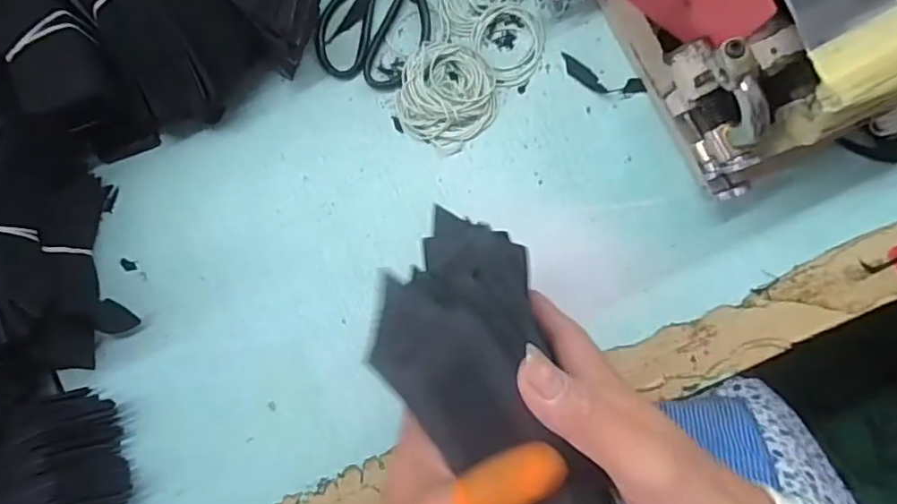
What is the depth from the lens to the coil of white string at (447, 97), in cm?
46.2
